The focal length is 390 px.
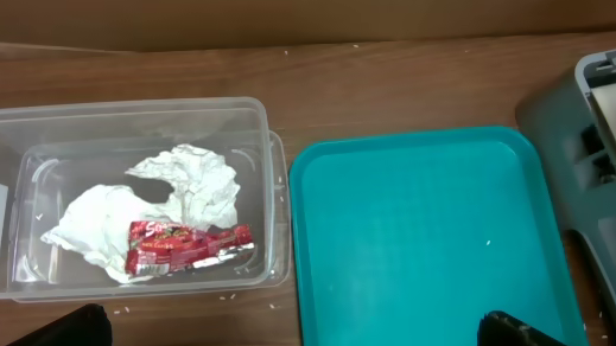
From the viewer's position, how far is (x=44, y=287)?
0.42m

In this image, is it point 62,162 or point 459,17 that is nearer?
point 62,162

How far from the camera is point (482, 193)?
47.3 cm

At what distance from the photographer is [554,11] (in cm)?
50.5

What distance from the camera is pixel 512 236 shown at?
1.503 feet

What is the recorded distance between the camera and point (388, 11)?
0.48 meters

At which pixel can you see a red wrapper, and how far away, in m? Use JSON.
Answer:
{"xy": [188, 247], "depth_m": 0.407}

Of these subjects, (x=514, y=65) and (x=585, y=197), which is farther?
(x=514, y=65)

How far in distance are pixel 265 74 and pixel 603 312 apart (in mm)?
495

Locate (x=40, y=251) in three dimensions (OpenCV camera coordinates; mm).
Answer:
(-311, 92, 432)

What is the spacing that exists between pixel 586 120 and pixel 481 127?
10.8cm

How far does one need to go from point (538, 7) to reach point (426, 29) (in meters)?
0.14

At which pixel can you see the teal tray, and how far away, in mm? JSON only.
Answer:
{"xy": [425, 248], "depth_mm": 451}

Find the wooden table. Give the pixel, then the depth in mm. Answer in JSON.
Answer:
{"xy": [270, 294], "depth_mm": 434}

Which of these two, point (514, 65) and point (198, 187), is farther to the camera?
point (514, 65)

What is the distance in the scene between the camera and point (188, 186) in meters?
0.45

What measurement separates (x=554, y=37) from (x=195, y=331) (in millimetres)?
608

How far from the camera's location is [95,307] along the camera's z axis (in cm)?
8.8

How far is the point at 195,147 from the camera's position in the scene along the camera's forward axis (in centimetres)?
46.4

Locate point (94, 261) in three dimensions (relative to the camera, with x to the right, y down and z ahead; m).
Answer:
(-0.225, 0.093, 0.393)
